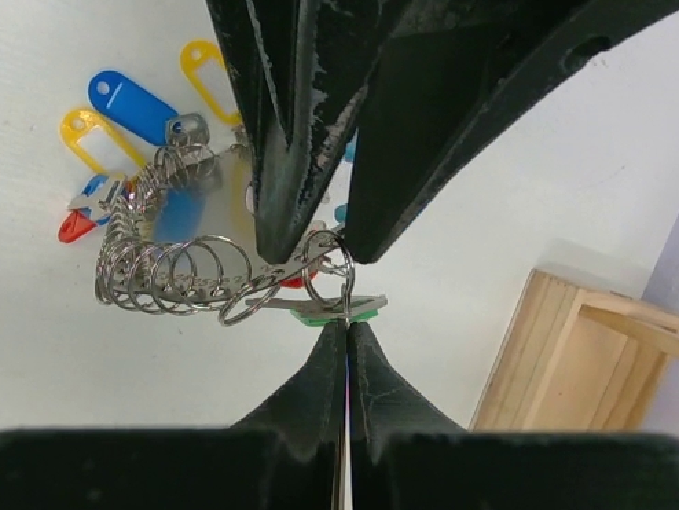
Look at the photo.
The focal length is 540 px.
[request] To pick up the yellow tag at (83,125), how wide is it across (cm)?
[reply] In reality, the yellow tag at (83,125) is 2.3cm wide.
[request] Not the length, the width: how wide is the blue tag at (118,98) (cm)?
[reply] The blue tag at (118,98) is roughly 2.2cm across.
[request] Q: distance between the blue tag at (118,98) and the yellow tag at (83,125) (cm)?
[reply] Straight-line distance, the blue tag at (118,98) to the yellow tag at (83,125): 2.2cm.
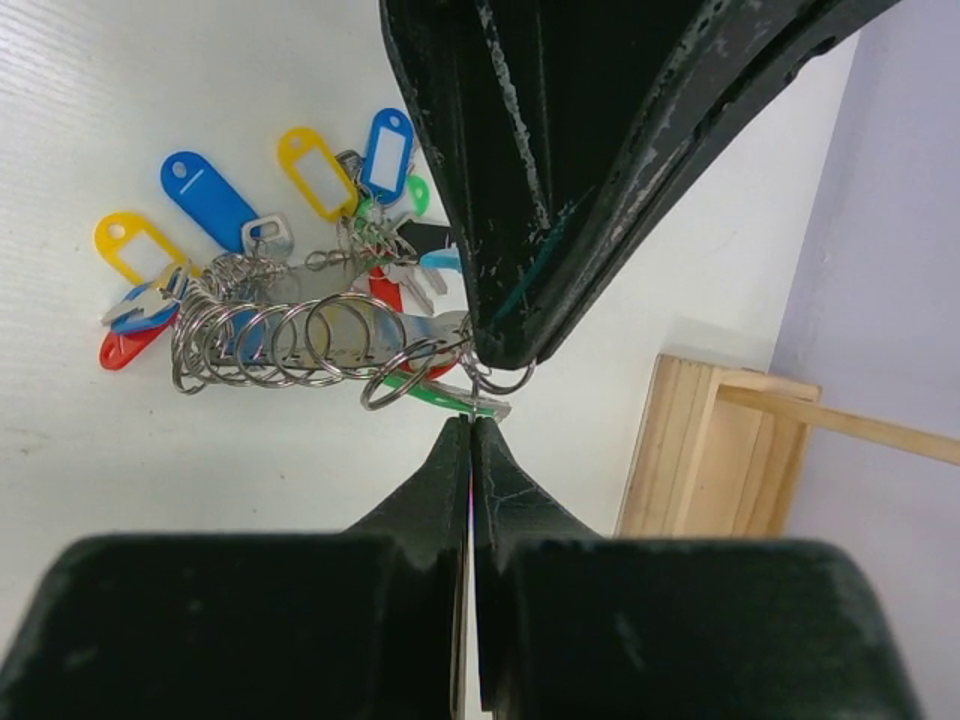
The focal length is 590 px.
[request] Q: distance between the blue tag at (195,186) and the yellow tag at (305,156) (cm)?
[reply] Straight-line distance, the blue tag at (195,186) to the yellow tag at (305,156): 5.2cm.
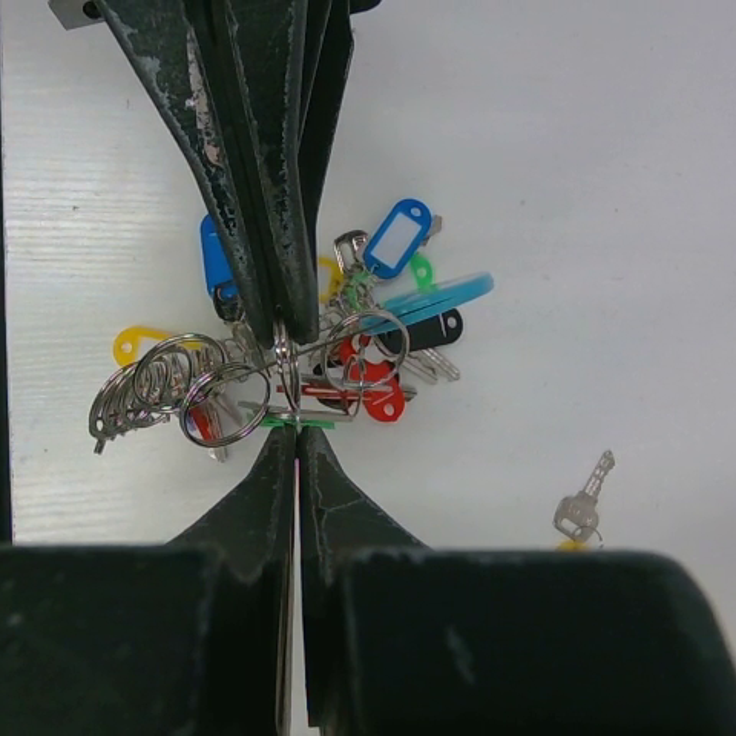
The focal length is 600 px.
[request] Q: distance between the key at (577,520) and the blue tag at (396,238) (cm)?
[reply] Straight-line distance, the key at (577,520) to the blue tag at (396,238): 18.3cm.
